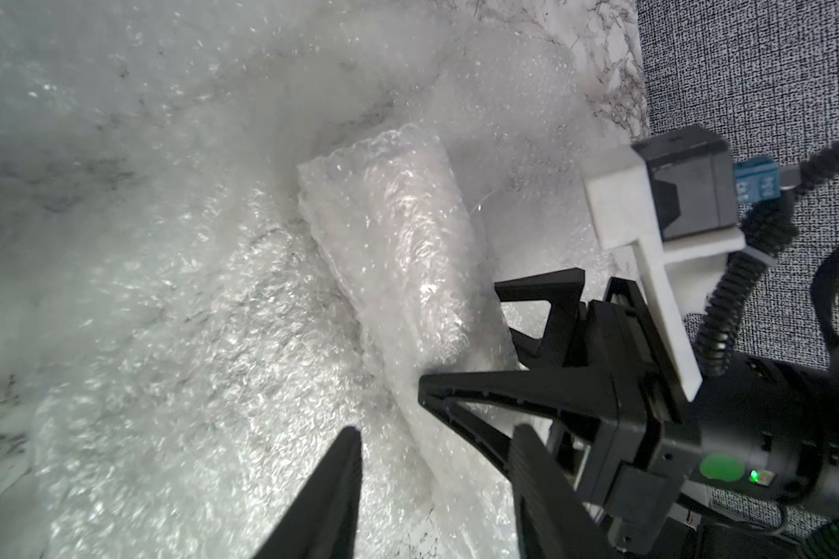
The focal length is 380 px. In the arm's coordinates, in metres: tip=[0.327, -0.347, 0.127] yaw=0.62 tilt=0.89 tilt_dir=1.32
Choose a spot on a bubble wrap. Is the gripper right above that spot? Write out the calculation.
Bubble wrap: at (379, 200)
Going straight down, the gripper lands at: (266, 353)
Offset right in the picture ≈ 0.026 m
Offset up in the picture ≈ 0.065 m
Picture right, in the arm's axes = (cos(yaw), sin(yaw)) = (cos(0.62), sin(0.62)) = (0.814, 0.581)
Picture up, in the arm's axes = (-sin(yaw), cos(yaw)) = (-0.581, 0.814)
Move = offset right × picture right + offset up × picture up = 0.026 × (0.814, 0.581) + 0.065 × (-0.581, 0.814) = (-0.017, 0.068) m
Target = tip + move = (0.327, -0.347) + (-0.017, 0.068) = (0.310, -0.279) m
Distance to move = √((-0.017)² + 0.068²) = 0.070 m
Lined up (within 0.02 m)? 0.070 ≥ 0.02, so no
